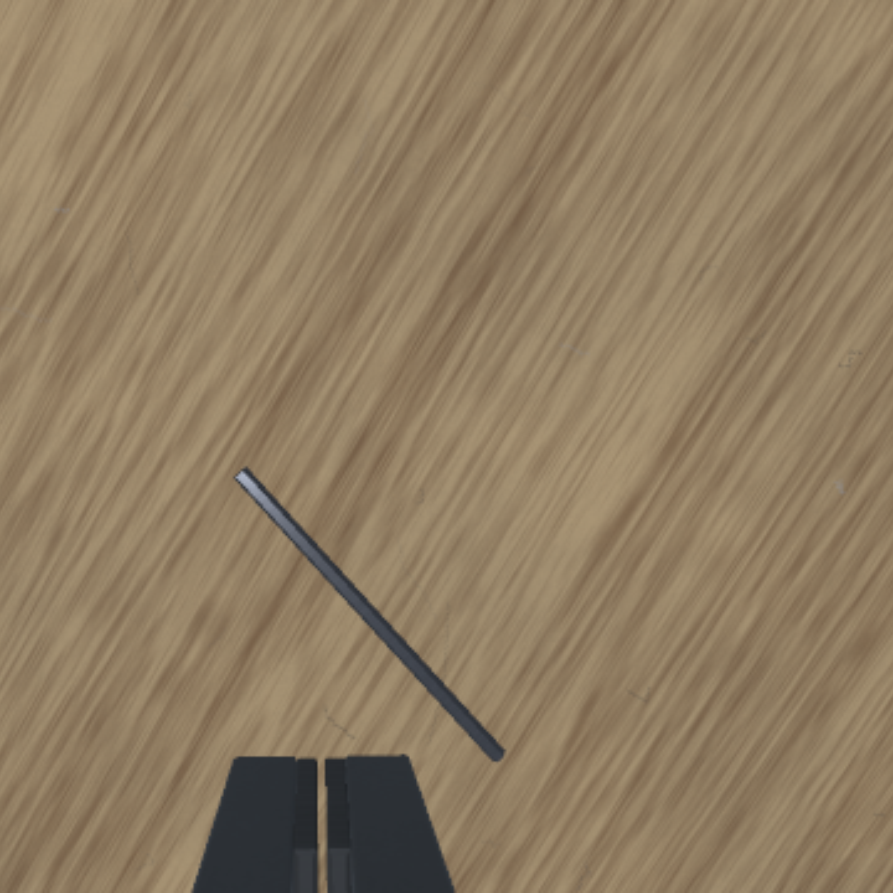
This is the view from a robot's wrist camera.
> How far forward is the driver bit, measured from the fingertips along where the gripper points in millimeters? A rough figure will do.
56 mm.
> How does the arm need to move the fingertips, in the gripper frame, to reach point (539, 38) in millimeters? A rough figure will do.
The fingertips need to go 37 mm to the right, 106 mm up and 59 mm forward.
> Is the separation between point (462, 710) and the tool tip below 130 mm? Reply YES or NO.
YES
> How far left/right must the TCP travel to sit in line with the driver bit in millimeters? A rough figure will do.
9 mm to the right to line up with the driver bit.
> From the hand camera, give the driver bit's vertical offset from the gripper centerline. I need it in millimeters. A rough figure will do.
Approximately 8 mm up.
